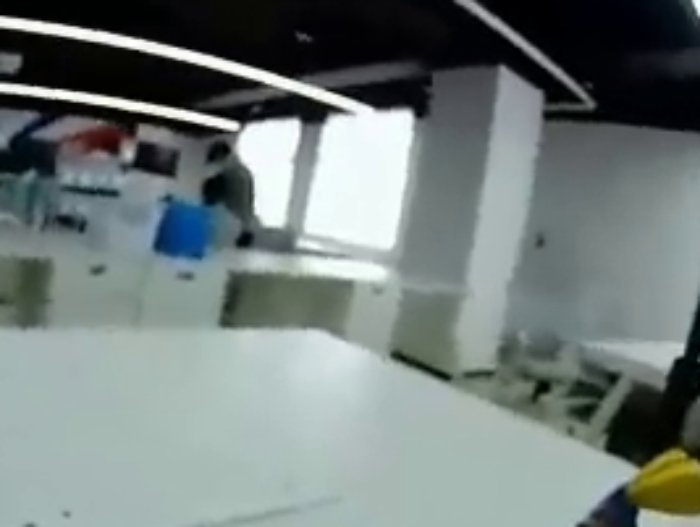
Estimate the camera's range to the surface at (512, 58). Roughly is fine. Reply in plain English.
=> 4.2 m, roughly.
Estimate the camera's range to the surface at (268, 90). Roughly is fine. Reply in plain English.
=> 5.7 m, roughly.
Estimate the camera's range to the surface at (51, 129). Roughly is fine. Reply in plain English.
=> 5.3 m, roughly.
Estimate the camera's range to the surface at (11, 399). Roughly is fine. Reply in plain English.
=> 0.5 m, roughly.
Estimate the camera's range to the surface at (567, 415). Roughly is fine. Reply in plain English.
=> 2.5 m, roughly.
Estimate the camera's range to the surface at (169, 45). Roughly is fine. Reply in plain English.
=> 4.7 m, roughly.
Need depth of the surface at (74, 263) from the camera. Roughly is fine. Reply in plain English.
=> 2.0 m from the camera.
